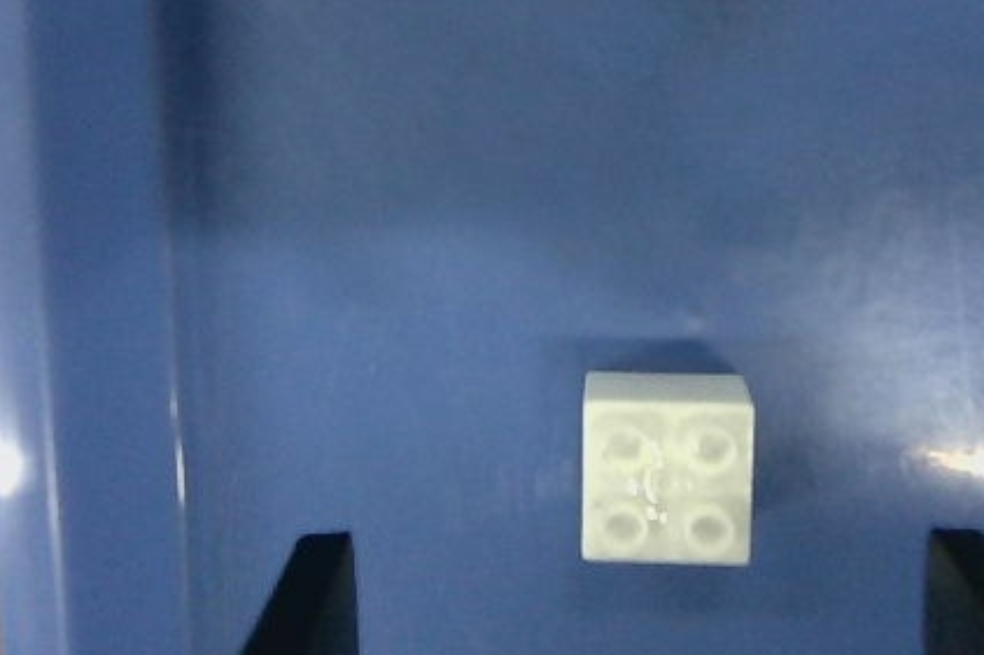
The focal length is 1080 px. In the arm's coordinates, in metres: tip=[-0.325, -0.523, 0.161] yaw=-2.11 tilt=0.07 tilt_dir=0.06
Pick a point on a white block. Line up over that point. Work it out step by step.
White block: pixel (668, 439)
Spot straight below the gripper: (638, 431)
Gap right in the image: about 0.006 m
Gap up in the image: about -0.002 m
Image right, in the arm's axes = (cos(yaw), sin(yaw)) = (cos(-2.11), sin(-2.11)) = (-0.513, -0.858)
Image up, in the arm's axes = (-sin(yaw), cos(yaw)) = (0.858, -0.513)
Move = gap right * image right + gap up * image up = 0.006 * (-0.513, -0.858) + (-0.002) * (0.858, -0.513) = (-0.005, -0.004) m
New position = tip + move = (-0.325, -0.523) + (-0.005, -0.004) = (-0.330, -0.527) m
Distance to move = sqrt((-0.005)^2 + (-0.004)^2) = 0.006 m
Lined up to begin with (within 0.02 m)? 0.006 < 0.02, so yes
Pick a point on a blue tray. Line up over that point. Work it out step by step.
Blue tray: pixel (481, 3)
Spot straight below the gripper: (638, 431)
Gap right in the image: about -0.031 m
Gap up in the image: about 0.090 m
Image right, in the arm's axes = (cos(yaw), sin(yaw)) = (cos(-2.11), sin(-2.11)) = (-0.513, -0.858)
Image up, in the arm's axes = (-sin(yaw), cos(yaw)) = (0.858, -0.513)
Move = gap right * image right + gap up * image up = -0.031 * (-0.513, -0.858) + 0.090 * (0.858, -0.513) = (0.093, -0.020) m
New position = tip + move = (-0.325, -0.523) + (0.093, -0.020) = (-0.232, -0.543) m
Distance to move = sqrt(0.093^2 + (-0.020)^2) = 0.095 m
Lined up to begin with (within 0.02 m)? 0.095 >= 0.02, so no
